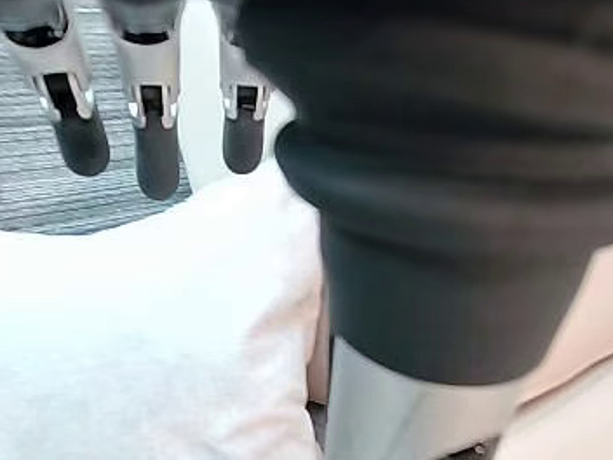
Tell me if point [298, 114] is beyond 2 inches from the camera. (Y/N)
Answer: Y.
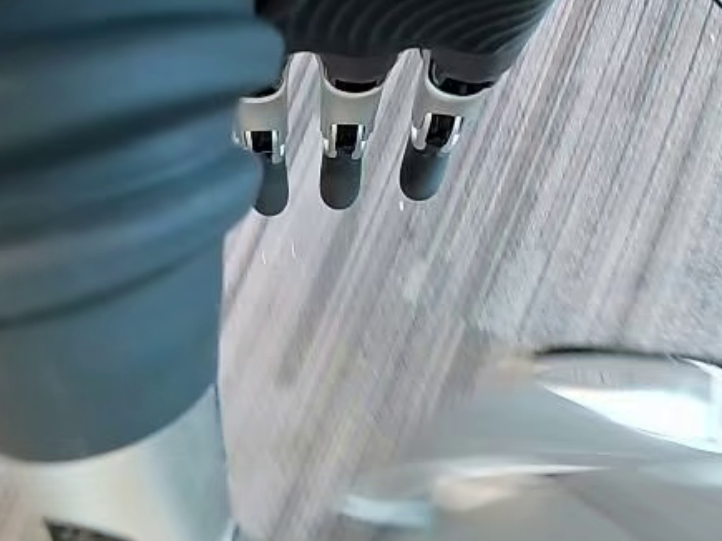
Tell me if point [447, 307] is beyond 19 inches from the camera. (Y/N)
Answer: Y.
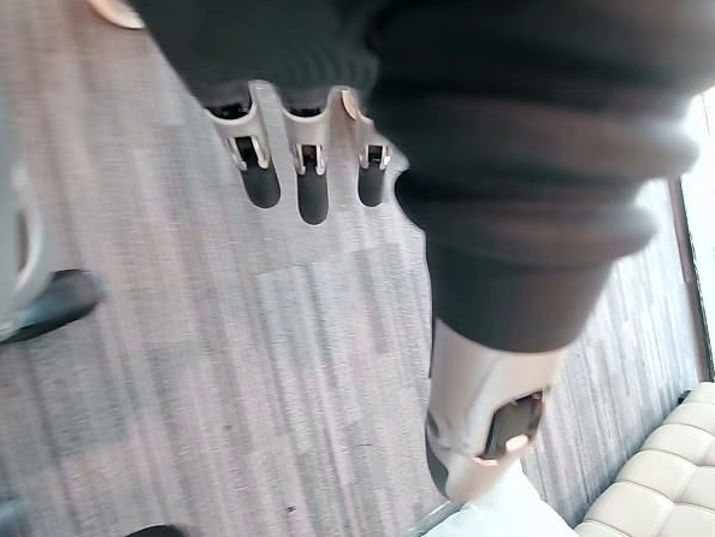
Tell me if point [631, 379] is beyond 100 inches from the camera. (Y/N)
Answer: N.
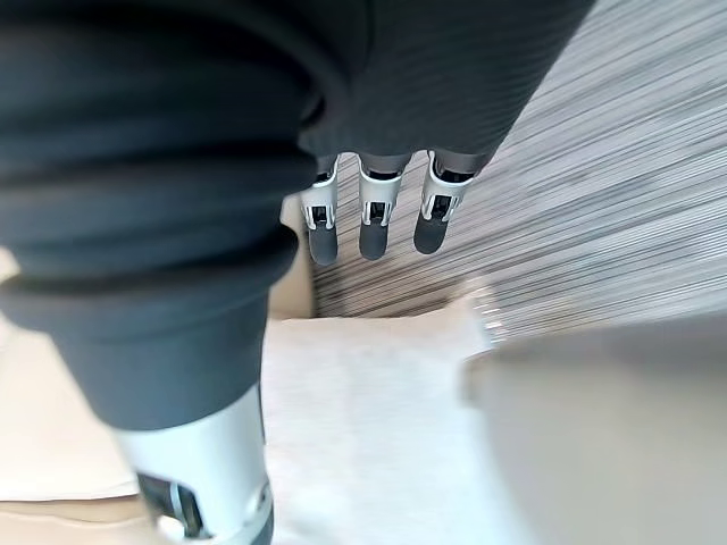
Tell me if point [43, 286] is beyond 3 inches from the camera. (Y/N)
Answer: N.
